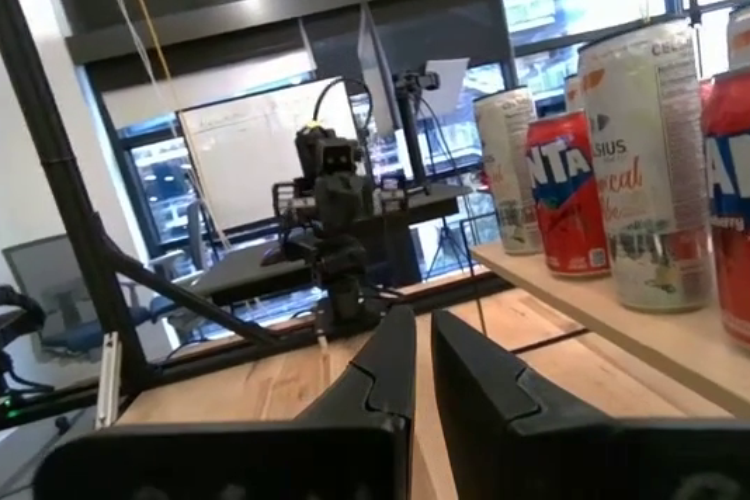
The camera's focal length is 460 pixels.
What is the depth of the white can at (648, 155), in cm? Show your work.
True span ≈ 15.1 cm
Edge pixels: (633, 31), (669, 311)
Span in the image = √((669 - 633)² + (311 - 31)²) = 282 px
Depth = focal length · true span / span in the image = 460 · 15.1 / 282 = 24.6 cm
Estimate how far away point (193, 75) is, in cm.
364.7
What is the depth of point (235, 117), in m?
3.428
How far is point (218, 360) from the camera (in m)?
0.761
